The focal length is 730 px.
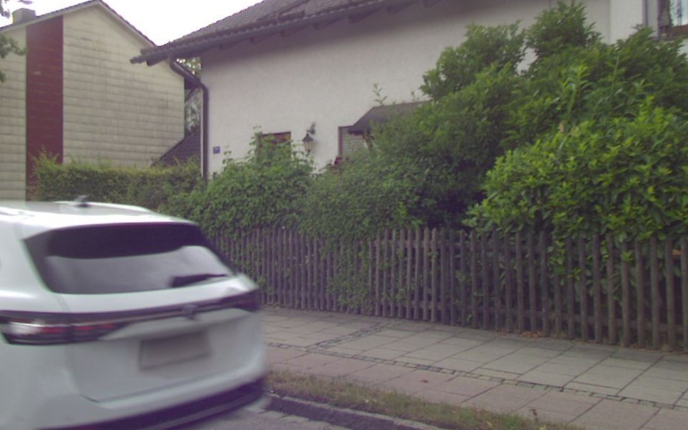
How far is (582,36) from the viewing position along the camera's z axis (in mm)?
9192

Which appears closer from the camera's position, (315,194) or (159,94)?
(315,194)

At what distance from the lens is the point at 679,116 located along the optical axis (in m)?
7.43

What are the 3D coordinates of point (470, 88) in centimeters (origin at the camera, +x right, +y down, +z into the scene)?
(150, -150, 915)

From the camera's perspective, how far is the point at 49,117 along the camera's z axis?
24081 millimetres

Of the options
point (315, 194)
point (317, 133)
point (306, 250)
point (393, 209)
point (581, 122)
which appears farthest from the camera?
point (317, 133)

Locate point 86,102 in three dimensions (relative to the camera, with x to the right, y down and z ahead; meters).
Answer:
(-9.41, -4.00, 25.40)

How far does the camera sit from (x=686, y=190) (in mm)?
6980

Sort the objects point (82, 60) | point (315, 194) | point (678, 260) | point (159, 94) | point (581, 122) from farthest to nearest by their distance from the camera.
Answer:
point (159, 94), point (82, 60), point (315, 194), point (581, 122), point (678, 260)

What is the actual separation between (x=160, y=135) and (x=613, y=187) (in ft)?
77.3

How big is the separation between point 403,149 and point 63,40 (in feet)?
63.2

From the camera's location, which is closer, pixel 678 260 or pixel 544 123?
pixel 678 260

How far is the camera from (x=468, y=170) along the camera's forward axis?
9456 mm

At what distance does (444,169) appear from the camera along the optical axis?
905cm

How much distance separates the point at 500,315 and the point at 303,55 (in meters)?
8.21

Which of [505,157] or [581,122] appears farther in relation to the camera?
[505,157]

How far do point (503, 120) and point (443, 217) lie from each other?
1.30m

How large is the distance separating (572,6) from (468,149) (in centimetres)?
225

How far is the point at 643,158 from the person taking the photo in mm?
7166

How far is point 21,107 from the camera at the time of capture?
23.2 metres

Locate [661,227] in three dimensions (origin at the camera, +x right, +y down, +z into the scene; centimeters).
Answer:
(276, 10, 701)

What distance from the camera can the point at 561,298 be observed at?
755cm

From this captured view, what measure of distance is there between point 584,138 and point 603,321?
1.72m
